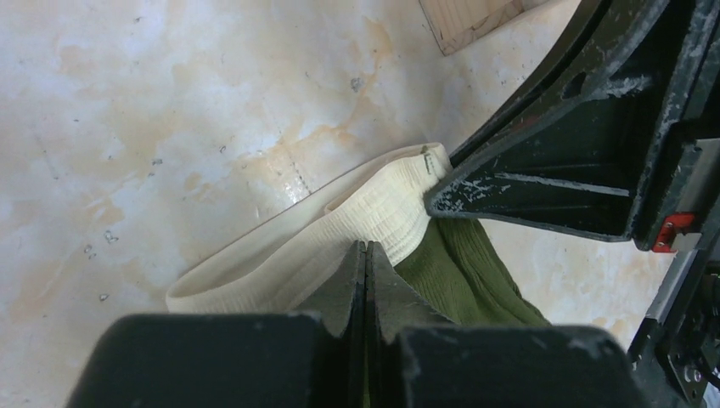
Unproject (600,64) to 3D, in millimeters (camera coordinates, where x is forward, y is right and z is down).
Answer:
(104, 68, -40)

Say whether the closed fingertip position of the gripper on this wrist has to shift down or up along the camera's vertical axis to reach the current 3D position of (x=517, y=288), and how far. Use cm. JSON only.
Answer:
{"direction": "down", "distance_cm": 2.8}

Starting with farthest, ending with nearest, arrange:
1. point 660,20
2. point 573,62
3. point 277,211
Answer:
point 277,211 > point 573,62 > point 660,20

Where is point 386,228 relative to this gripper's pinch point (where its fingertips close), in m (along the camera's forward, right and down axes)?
(0.008, 0.009, -0.009)

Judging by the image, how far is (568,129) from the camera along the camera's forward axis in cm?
13.0

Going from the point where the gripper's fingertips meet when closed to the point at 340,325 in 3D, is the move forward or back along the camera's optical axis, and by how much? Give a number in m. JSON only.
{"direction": "back", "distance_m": 0.079}

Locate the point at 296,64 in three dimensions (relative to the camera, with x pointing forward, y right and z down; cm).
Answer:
(15.4, -2.9, -5.9)

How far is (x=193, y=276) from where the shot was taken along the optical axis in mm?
129

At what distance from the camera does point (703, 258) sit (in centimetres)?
33.2

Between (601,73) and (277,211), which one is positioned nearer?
(601,73)

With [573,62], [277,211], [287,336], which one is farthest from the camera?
[277,211]

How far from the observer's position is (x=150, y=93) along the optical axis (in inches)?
4.96

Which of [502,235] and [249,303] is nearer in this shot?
[249,303]

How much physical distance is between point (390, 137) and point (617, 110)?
0.298 feet

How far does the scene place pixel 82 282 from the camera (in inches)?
4.46

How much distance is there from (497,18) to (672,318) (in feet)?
0.973

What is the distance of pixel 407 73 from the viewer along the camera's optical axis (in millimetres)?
183

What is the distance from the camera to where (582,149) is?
134 millimetres

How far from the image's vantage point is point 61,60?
0.374 ft

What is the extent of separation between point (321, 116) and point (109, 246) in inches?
3.60

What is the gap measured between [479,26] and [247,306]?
0.521ft

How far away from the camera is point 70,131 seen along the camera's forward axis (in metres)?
0.114

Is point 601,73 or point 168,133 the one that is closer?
point 601,73

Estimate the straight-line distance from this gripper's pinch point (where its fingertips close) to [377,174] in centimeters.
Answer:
3.4

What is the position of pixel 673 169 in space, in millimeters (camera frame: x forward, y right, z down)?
(109, 93, -10)

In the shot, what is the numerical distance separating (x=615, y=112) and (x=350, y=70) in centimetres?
10.6
